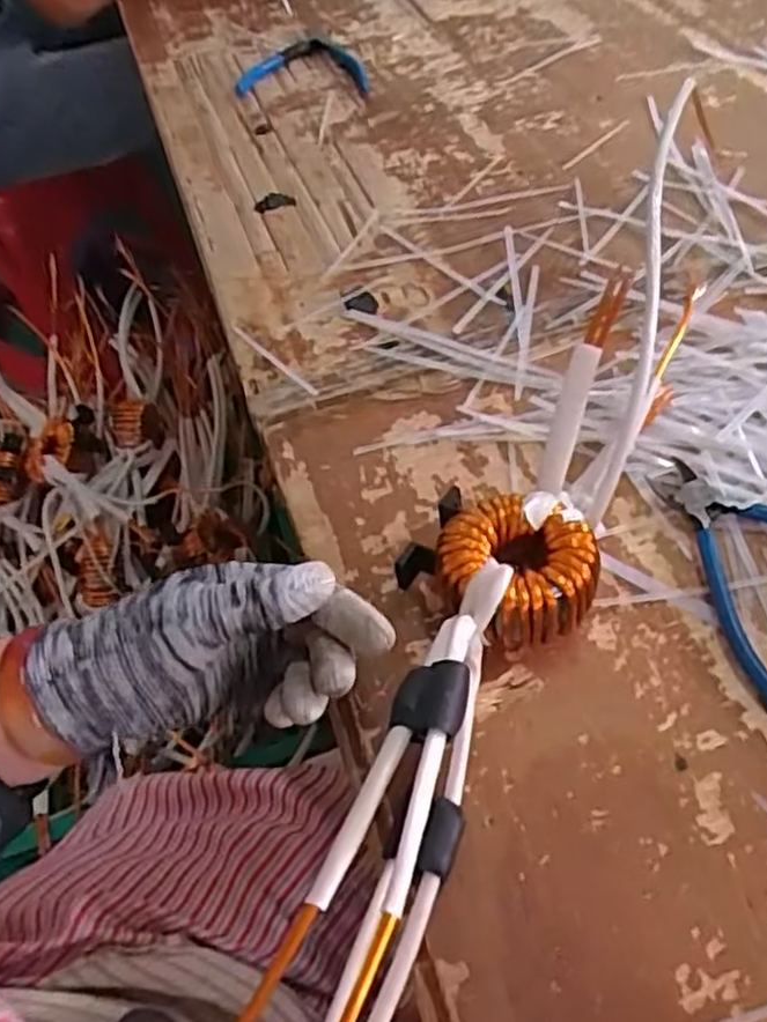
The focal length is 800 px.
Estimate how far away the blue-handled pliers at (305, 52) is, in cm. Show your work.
Edge pixels: (235, 83), (369, 82)
Actual span across the line of sight ≈ 13.2 cm
Apparent span = √((369 - 235)² + (83 - 82)²) = 134 px
Depth = focal length × actual span / apparent span = 800 × 13.2 / 134 = 78.8 cm
